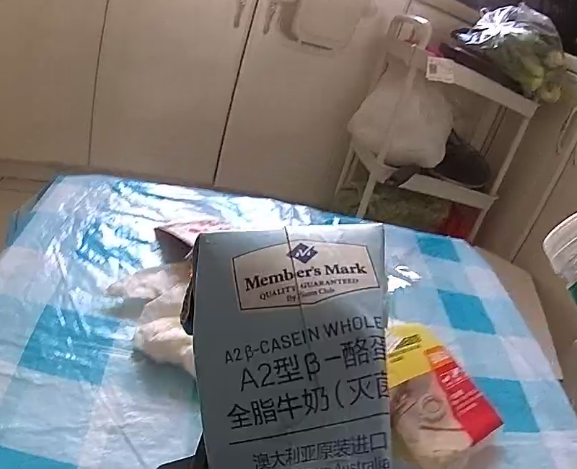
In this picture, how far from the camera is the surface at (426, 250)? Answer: 485 millimeters
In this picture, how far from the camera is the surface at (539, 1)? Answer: 1037 millimeters
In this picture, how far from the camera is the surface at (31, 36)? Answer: 957 millimeters
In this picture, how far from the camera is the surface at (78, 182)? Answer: 418 millimeters
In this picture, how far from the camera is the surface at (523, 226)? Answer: 1037 millimeters
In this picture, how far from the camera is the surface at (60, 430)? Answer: 200 millimeters
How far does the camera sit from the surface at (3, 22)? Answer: 915 millimeters
